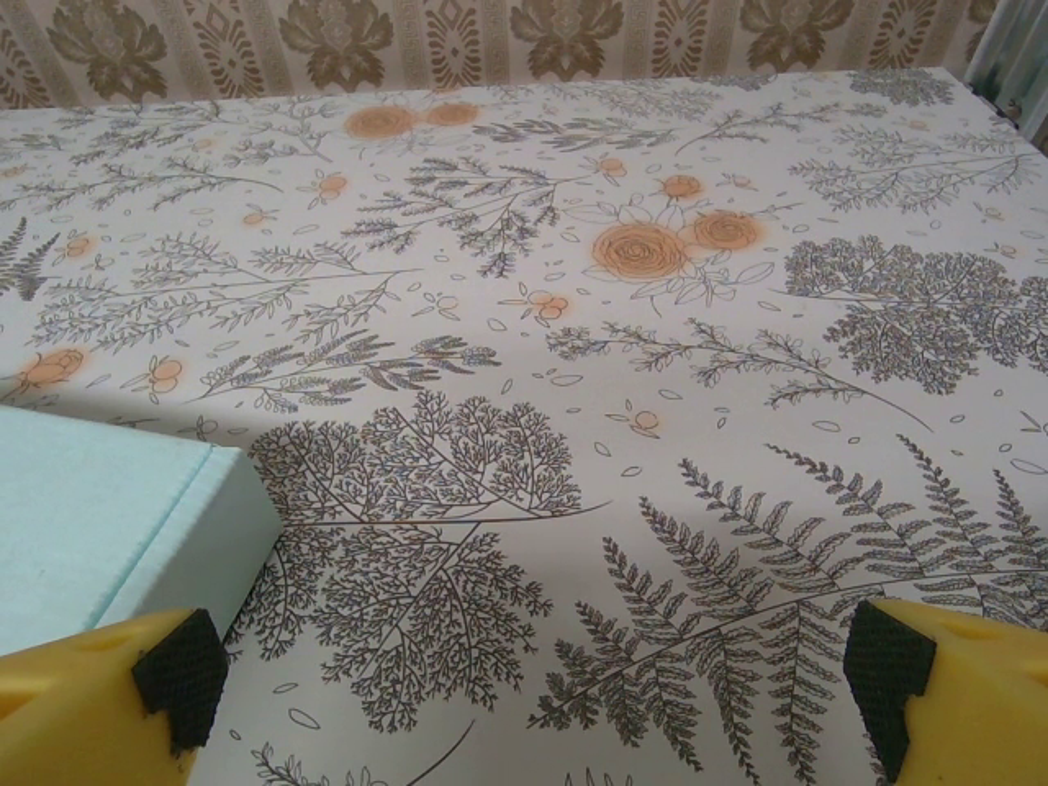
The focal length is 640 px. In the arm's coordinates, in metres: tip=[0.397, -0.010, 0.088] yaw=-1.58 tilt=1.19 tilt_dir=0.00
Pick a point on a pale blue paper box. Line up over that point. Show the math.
Pale blue paper box: pixel (115, 524)
Going straight down, the gripper lands at: (546, 765)
Gap right in the image ~ -0.095 m
Gap up in the image ~ 0.039 m
Image right, in the arm's axes = (cos(yaw), sin(yaw)) = (cos(-1.58), sin(-1.58)) = (-0.009, -1.000)
Image up, in the arm's axes = (-sin(yaw), cos(yaw)) = (1.000, -0.009)
Move = gap right * image right + gap up * image up = -0.095 * (-0.009, -1.000) + 0.039 * (1.000, -0.009) = (0.040, 0.095) m
New position = tip + move = (0.397, -0.010) + (0.040, 0.095) = (0.437, 0.085) m
Length of the move = sqrt(0.040**2 + 0.095**2) = 0.103 m
Already lined up (within 0.02 m)? 0.103 >= 0.02, so no
